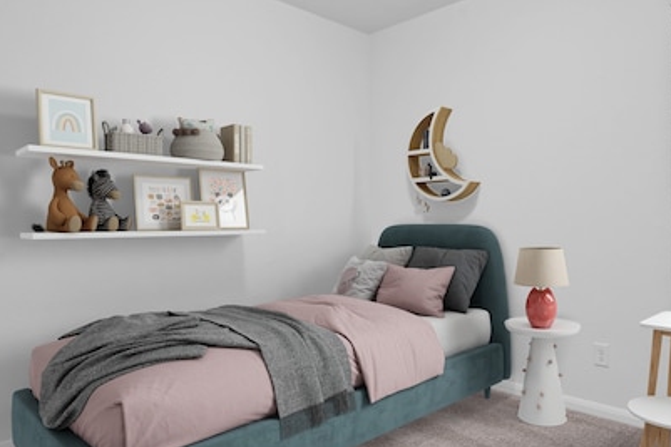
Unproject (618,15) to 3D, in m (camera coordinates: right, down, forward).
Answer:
(1.62, -1.19, 2.83)

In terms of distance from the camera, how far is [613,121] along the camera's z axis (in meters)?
2.85

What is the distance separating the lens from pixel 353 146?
4.43 meters

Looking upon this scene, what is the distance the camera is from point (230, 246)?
370 centimetres

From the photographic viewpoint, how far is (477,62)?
3610mm

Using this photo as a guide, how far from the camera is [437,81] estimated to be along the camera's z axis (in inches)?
154

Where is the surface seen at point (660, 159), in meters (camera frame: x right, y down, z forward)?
(1.76, -0.35, 2.65)

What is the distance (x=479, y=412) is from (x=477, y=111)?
78.5 inches

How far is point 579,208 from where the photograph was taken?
301 centimetres

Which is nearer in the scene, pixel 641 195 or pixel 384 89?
pixel 641 195

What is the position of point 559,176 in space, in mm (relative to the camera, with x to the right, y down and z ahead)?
(1392, -291, 3114)

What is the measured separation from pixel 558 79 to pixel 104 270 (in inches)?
114

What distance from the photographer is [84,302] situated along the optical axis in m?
3.13

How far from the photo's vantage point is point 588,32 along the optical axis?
297cm

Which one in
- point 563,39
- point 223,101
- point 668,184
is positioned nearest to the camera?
point 668,184

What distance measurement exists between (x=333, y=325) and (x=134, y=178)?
1506 millimetres

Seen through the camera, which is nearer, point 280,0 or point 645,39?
point 645,39

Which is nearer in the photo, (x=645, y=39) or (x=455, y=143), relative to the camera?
(x=645, y=39)

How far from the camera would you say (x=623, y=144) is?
2.80m

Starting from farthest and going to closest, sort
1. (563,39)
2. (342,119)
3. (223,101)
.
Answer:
(342,119) > (223,101) > (563,39)

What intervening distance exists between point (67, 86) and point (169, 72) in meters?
0.59

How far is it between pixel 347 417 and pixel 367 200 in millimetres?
2354

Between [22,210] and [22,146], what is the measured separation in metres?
0.32
